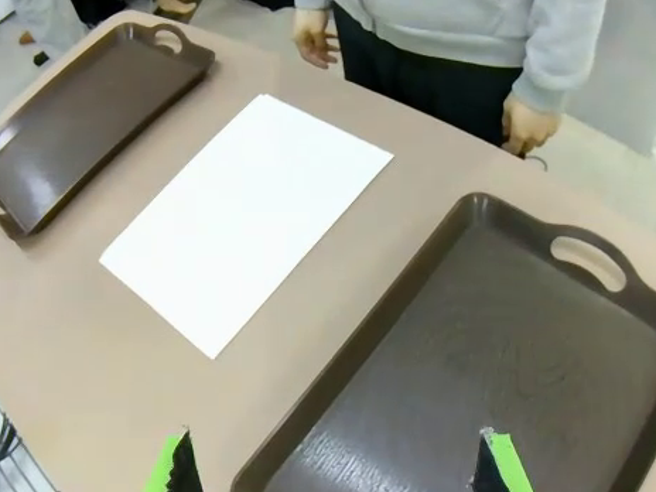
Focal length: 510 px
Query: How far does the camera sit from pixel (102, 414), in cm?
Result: The depth is 47.1 centimetres.
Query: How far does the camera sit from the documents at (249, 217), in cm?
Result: The depth is 56.7 centimetres.
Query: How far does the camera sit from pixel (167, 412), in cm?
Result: The depth is 46.3 centimetres.
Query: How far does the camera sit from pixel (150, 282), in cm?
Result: The depth is 54.5 centimetres.
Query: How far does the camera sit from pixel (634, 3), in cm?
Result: The depth is 208.5 centimetres.
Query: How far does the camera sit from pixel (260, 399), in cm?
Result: The depth is 45.6 centimetres.
